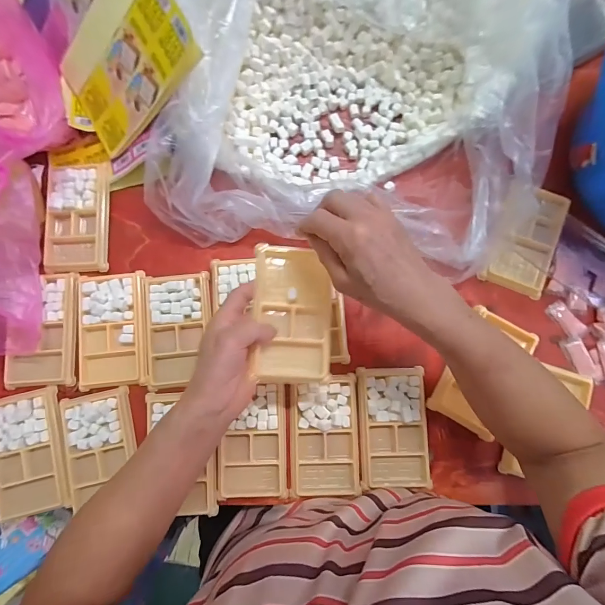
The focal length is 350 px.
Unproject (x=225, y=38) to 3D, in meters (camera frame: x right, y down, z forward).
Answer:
(-0.083, -0.280, 0.380)

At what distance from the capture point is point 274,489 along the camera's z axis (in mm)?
383

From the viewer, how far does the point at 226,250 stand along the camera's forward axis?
442 millimetres

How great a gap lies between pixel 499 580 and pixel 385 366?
239 millimetres

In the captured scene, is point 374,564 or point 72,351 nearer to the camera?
point 374,564

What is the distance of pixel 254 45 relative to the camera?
0.445 metres

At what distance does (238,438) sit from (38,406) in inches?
9.23

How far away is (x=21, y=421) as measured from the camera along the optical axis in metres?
0.380

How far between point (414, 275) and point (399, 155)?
0.776 ft

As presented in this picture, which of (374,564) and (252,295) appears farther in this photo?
(252,295)

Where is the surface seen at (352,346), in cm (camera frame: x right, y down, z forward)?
(6.1, 5.4, 42.6)

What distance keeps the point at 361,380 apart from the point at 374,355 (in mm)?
36

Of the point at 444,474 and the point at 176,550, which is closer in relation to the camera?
the point at 444,474

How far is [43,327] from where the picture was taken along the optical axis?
405 mm

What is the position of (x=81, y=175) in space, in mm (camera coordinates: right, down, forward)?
(-274, -157, 428)

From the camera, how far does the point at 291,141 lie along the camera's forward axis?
0.467 m

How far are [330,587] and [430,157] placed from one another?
18.22 inches

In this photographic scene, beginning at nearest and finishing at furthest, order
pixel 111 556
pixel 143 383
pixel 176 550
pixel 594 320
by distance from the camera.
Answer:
pixel 111 556 → pixel 143 383 → pixel 594 320 → pixel 176 550

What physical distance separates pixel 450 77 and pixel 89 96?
17.53 inches

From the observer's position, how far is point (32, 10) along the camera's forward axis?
423 millimetres

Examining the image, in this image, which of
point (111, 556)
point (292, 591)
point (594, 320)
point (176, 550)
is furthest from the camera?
point (176, 550)

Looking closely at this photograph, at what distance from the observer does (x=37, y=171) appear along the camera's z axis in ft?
1.464

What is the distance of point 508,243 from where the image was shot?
44.6 cm
